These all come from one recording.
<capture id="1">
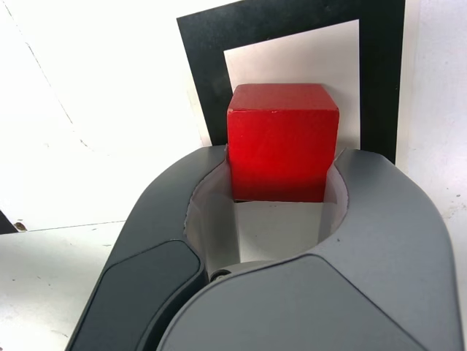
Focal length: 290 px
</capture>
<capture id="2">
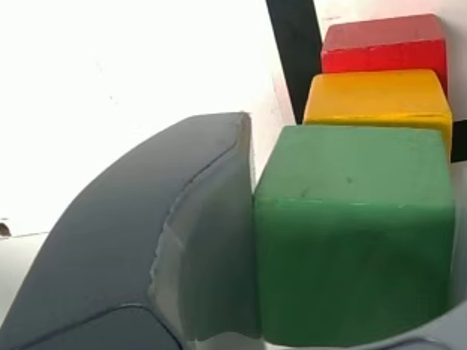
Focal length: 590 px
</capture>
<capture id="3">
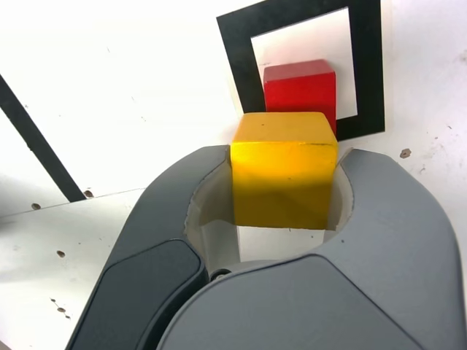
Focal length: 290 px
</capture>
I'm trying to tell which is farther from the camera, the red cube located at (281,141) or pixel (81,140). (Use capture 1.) Pixel (81,140) is the more distant one.
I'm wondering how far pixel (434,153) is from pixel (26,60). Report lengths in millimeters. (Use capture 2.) Around 196 mm, point to point.
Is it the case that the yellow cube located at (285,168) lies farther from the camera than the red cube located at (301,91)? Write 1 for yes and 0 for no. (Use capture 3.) 0
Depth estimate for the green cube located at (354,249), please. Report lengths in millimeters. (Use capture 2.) Maybe 114 mm.
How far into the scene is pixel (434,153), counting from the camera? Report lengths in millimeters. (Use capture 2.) Approximately 128 mm.
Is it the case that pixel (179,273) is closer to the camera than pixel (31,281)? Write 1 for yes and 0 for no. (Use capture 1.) 1
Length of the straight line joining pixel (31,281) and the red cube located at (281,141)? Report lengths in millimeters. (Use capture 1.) Best guess: 267 mm.
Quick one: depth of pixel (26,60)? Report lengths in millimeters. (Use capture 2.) Its depth is about 260 mm.
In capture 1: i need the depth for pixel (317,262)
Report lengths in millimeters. Around 61 mm.
